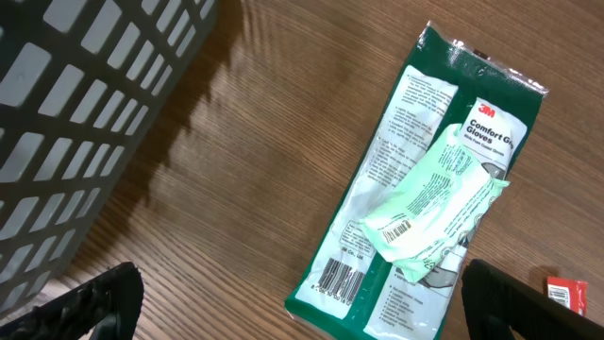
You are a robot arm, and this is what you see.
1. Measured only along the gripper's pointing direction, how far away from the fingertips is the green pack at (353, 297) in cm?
12.2 centimeters
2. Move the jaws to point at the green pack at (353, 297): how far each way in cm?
4.5 centimeters to the right; 14.7 centimeters down
